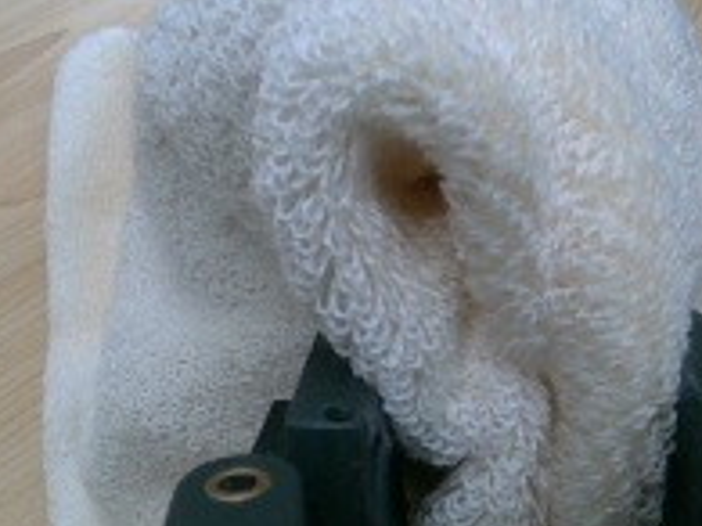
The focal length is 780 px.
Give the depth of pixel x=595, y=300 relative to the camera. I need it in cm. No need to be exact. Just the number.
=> 7
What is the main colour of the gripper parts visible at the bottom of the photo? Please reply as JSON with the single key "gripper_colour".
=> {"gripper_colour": "black"}
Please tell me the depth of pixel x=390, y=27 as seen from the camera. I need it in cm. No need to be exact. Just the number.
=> 7
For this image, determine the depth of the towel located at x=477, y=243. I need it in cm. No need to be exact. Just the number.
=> 8
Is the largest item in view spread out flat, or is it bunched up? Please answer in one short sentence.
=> It is bunched up into folds.
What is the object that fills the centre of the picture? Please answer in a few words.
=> A white or cream towel.
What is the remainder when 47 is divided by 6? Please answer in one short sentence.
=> The remainder is 5.
